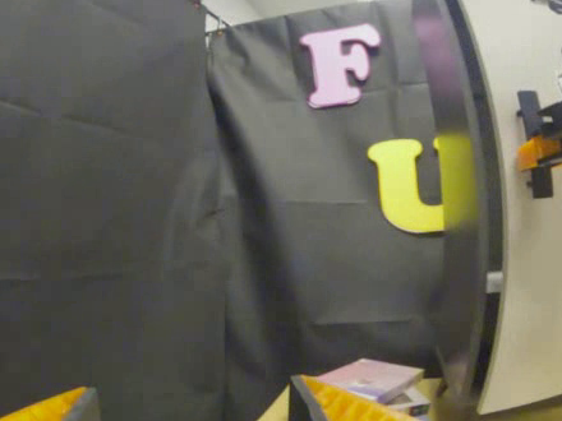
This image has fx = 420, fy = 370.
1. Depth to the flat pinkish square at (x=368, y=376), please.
about 772 millimetres
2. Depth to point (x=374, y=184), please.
about 1226 millimetres
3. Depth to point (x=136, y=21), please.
about 1031 millimetres
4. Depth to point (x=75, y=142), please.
about 802 millimetres
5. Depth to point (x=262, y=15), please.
about 3385 millimetres
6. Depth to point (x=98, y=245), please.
about 839 millimetres
